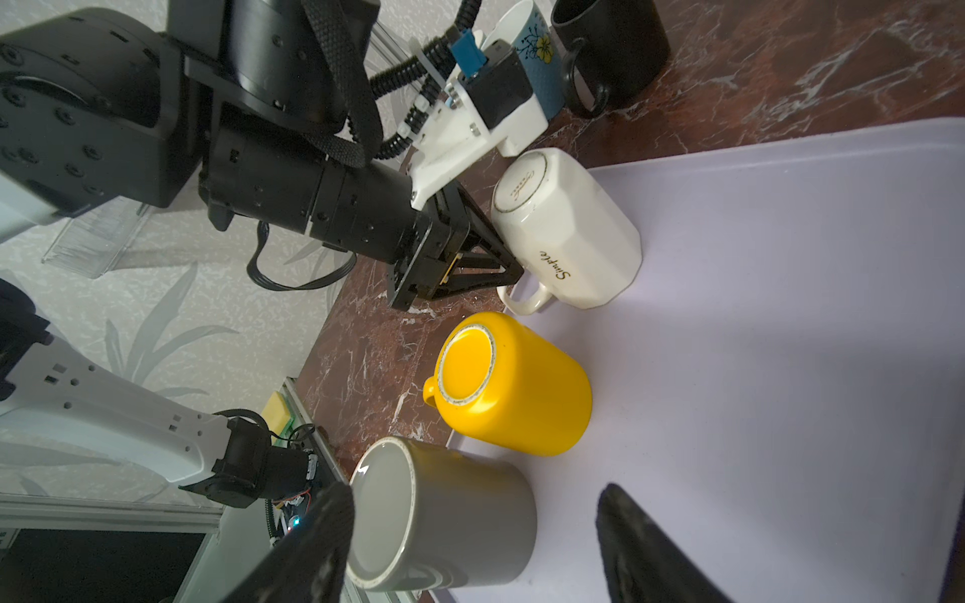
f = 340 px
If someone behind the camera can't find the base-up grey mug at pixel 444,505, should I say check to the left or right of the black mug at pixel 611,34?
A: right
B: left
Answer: B
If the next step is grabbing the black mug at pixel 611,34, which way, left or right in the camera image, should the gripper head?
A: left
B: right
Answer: B
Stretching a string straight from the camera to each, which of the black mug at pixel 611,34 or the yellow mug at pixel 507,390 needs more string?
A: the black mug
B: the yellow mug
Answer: A
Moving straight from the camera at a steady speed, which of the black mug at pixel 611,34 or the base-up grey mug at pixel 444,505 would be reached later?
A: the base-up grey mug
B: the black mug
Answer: B
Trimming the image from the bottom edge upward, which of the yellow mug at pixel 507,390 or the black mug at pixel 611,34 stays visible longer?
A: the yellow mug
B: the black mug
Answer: B
